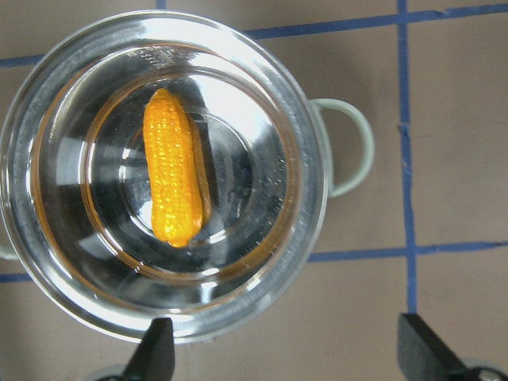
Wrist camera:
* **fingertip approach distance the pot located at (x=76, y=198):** 15.8cm
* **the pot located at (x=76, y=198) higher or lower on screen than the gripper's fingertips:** higher
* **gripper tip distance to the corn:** 18.2cm
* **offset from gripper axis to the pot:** left: 16.5cm; up: 3.7cm
